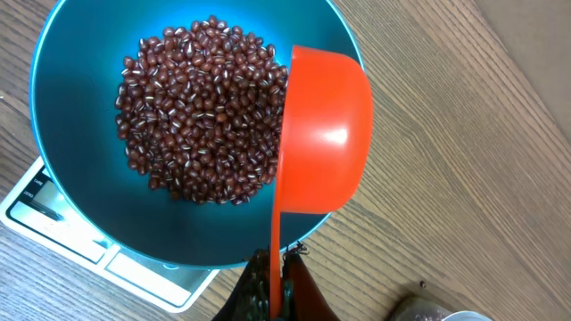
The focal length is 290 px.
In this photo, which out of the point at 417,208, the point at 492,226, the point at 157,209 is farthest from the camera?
the point at 492,226

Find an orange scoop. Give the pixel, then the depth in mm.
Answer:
(326, 134), 99 mm

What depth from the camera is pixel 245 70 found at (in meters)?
0.20

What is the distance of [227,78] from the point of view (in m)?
0.19

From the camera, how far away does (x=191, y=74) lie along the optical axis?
0.18 m

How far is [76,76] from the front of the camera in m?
0.14

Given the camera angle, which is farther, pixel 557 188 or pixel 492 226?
pixel 557 188

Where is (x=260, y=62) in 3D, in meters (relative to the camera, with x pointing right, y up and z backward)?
(-0.016, 0.067, -0.200)

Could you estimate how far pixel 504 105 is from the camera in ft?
1.12

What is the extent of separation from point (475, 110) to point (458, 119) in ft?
0.09

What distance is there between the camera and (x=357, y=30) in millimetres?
277

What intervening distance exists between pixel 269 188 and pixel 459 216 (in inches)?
9.85

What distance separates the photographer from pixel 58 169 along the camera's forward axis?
129 mm

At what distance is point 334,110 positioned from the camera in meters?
0.10

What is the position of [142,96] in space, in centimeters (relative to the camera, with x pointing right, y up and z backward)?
(-8.8, 3.9, -18.0)

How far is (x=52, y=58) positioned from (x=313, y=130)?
121mm

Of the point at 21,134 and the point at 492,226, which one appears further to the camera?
the point at 492,226

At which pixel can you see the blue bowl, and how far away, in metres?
(80, 209), 0.131 metres

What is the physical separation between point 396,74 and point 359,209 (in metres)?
0.14
